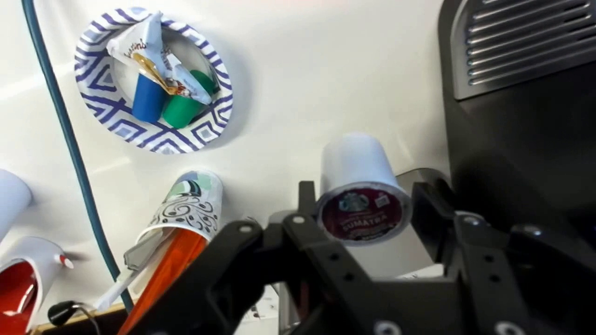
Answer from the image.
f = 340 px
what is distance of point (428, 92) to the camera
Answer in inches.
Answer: 15.2in
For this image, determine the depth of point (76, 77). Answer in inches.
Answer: 12.9in
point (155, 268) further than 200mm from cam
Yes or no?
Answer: yes
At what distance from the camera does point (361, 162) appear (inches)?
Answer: 6.5in
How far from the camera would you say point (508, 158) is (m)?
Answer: 0.270m
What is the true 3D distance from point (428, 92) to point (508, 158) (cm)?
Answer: 14.0cm
